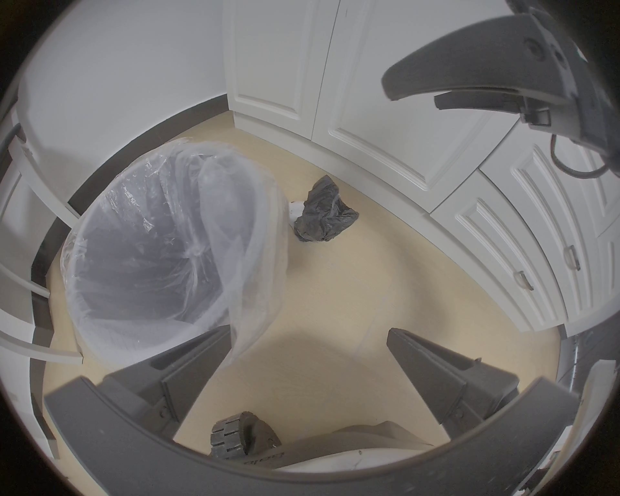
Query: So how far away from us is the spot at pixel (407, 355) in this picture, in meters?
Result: Roughly 0.068m.
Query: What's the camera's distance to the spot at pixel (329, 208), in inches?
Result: I'd estimate 10.7in.
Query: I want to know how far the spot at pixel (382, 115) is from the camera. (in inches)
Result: The camera is 11.3in from the spot at pixel (382, 115).
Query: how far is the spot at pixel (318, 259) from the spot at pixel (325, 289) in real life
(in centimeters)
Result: About 7.0cm apart.
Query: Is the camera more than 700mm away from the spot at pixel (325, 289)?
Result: no
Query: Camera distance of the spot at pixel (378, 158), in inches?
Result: Approximately 14.8in.
